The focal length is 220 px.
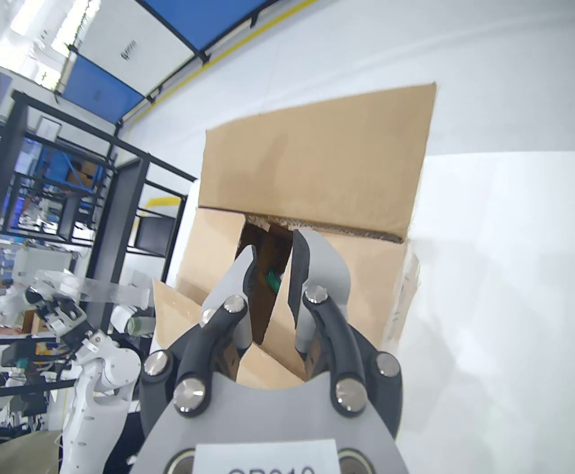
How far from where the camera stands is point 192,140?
2.104 m

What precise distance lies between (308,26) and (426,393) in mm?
2156

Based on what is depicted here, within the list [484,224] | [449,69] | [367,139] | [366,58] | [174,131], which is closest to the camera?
[367,139]

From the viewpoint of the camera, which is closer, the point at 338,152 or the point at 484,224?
the point at 338,152

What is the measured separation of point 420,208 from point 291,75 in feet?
5.314

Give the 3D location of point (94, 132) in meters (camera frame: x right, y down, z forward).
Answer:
(-0.538, -0.342, 0.611)

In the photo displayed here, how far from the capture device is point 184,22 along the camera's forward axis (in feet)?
6.231

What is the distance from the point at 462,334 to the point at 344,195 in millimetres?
235

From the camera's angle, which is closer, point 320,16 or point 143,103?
point 320,16

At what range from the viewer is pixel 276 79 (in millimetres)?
1535

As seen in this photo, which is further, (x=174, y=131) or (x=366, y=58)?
(x=174, y=131)

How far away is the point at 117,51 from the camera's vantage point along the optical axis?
2.282m

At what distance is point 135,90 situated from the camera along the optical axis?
114.22 inches

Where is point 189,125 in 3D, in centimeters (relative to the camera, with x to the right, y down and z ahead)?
(-91.7, -126.0, 220.8)

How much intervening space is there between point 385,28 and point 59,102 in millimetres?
4609

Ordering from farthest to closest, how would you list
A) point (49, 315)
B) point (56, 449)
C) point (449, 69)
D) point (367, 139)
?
point (449, 69) > point (56, 449) > point (49, 315) > point (367, 139)

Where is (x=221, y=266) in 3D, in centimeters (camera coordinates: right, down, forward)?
(-7.1, 2.8, 27.6)

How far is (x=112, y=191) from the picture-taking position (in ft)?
3.064

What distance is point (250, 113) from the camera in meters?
1.628

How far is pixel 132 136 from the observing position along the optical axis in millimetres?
3311

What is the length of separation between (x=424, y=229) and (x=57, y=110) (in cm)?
90.1

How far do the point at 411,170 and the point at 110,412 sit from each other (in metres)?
0.643

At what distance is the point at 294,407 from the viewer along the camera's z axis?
0.061 metres
